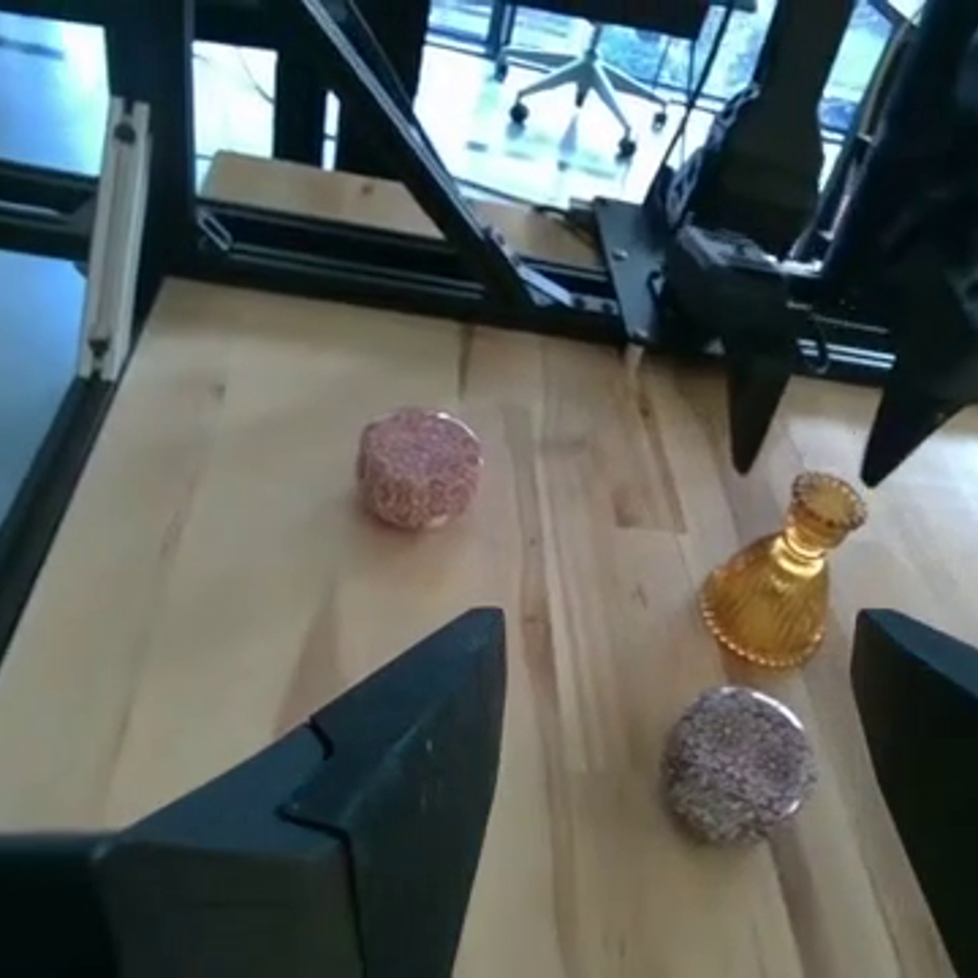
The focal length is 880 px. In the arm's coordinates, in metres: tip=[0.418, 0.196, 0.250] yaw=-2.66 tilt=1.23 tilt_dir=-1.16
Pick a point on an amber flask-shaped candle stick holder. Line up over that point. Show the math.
Amber flask-shaped candle stick holder: at (767, 588)
Spot straight below the gripper: below the image
Error right in the image ≈ 0.118 m
Error up in the image ≈ 0.241 m
Image right, in the arm's axes = (cos(yaw), sin(yaw)) = (cos(-2.66), sin(-2.66)) = (-0.886, -0.463)
Image up, in the arm's axes = (-sin(yaw), cos(yaw)) = (0.463, -0.886)
Move = error right * image right + error up * image up = 0.118 * (-0.886, -0.463) + 0.241 * (0.463, -0.886) = (0.007, -0.268) m
Target = tip + move = (0.418, 0.196) + (0.007, -0.268) = (0.425, -0.072) m
Length of the move = sqrt(0.007^2 + (-0.268)^2) = 0.268 m
Lined up to begin with (within 0.02 m)? 0.268 >= 0.02, so no
